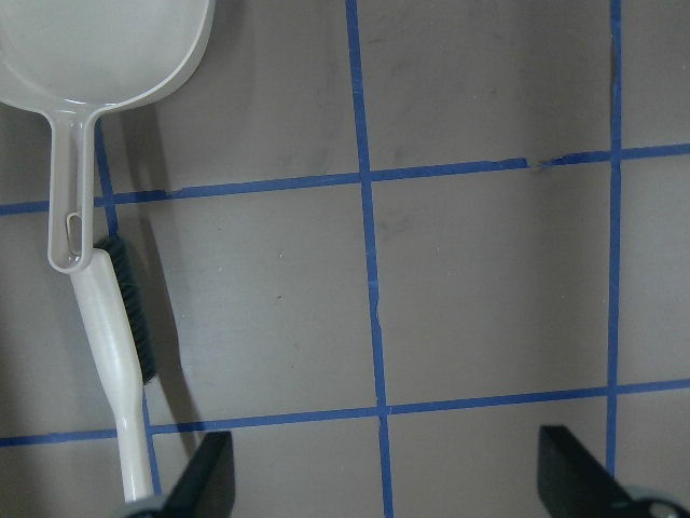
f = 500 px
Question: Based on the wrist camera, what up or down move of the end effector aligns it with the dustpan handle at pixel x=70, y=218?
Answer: 6.6 centimetres up

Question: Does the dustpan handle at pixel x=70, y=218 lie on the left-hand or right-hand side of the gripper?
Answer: left

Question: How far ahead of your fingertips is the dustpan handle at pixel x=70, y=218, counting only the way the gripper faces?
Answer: approximately 25.0 centimetres

